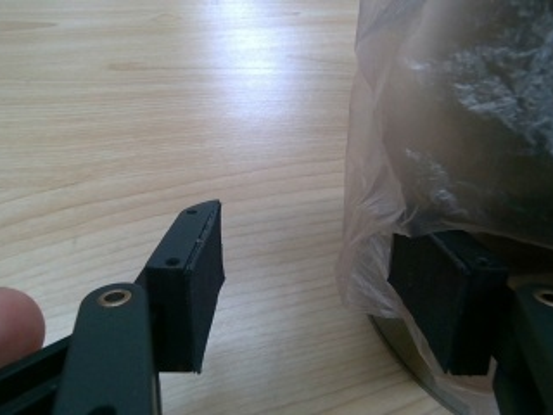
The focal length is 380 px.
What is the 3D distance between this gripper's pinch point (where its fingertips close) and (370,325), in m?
0.062

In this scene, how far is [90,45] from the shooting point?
0.242 metres

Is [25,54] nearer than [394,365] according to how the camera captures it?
No

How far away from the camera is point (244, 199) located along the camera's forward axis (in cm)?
18.2

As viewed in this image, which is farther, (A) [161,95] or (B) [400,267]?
(A) [161,95]

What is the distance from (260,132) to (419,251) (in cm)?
14.2

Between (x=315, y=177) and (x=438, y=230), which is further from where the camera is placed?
(x=315, y=177)

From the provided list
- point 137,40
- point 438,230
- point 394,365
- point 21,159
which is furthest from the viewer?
point 137,40

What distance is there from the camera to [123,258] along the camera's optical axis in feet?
0.517

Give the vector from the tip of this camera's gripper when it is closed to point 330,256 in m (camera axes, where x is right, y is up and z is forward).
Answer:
(0.015, -0.015, 0.055)

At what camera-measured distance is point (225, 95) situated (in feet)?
0.742

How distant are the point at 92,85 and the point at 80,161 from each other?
6.1 cm

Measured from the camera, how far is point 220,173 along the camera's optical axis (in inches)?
7.47

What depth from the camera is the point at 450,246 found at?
76 mm

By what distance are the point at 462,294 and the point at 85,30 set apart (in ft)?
0.919

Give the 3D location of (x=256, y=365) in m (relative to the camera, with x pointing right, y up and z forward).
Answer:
(-0.007, -0.058, 0.138)

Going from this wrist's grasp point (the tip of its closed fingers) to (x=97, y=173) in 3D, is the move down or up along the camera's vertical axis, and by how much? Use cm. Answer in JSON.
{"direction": "up", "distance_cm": 2.4}

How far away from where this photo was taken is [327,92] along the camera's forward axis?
0.238 m

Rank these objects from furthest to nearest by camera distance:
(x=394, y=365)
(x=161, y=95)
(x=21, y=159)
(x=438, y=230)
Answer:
(x=161, y=95) → (x=21, y=159) → (x=394, y=365) → (x=438, y=230)

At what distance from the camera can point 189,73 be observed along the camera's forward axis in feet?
0.772

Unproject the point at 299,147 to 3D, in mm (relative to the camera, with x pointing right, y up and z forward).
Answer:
(13, 33, 206)

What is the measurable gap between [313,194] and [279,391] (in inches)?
3.64

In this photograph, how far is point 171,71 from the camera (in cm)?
23.4

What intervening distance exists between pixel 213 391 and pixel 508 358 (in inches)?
3.87

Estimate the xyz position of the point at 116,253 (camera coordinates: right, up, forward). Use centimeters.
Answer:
(-6.8, -1.9, 15.9)

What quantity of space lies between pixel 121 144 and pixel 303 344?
0.135 metres

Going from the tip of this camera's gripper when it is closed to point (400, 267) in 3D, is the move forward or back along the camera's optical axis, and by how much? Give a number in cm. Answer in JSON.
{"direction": "back", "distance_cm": 2.1}
